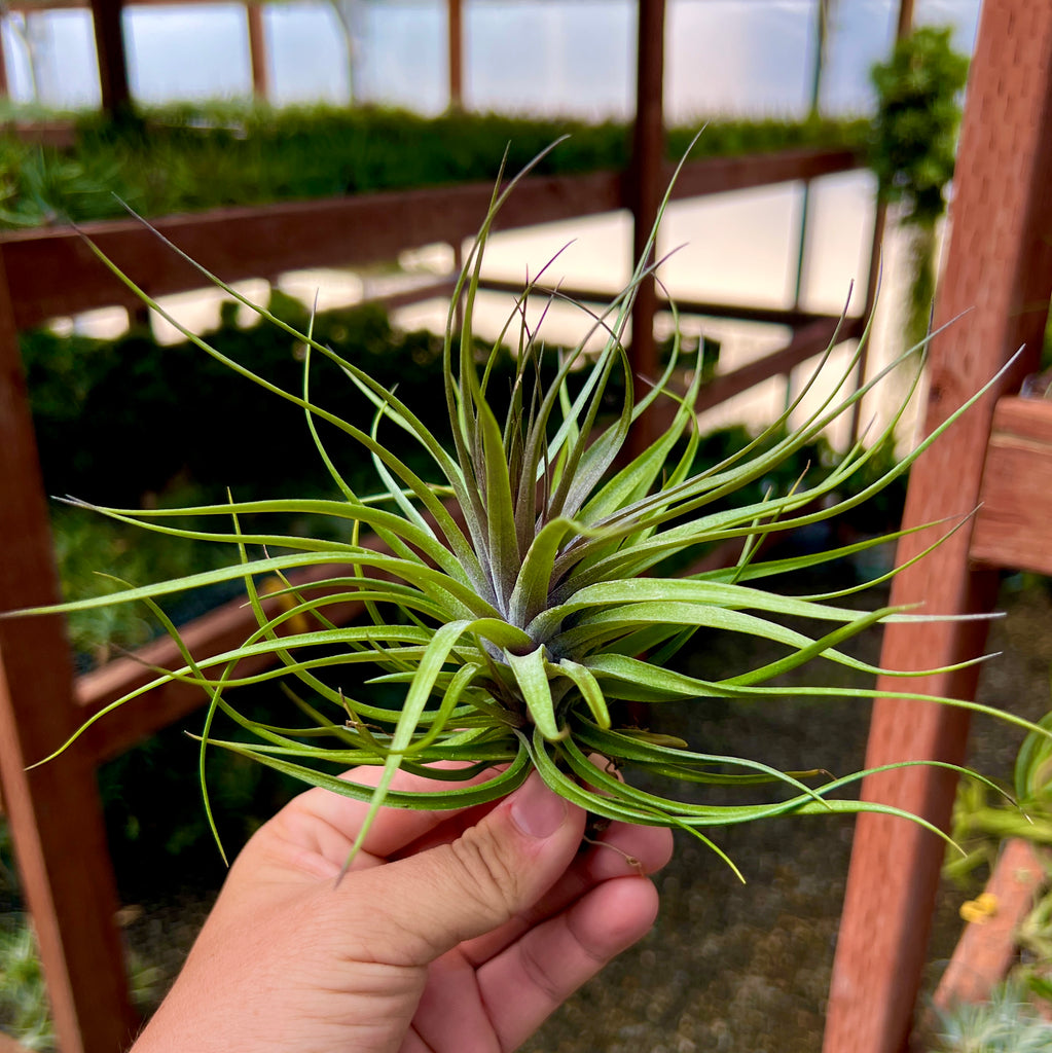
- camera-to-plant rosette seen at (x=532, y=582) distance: 315 millimetres
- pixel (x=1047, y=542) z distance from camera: 418 millimetres
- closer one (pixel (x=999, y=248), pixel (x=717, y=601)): Pixel (x=717, y=601)
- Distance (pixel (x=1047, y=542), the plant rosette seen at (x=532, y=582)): 185 millimetres
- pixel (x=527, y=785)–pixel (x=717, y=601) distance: 69 millimetres
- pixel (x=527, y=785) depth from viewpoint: 334 millimetres
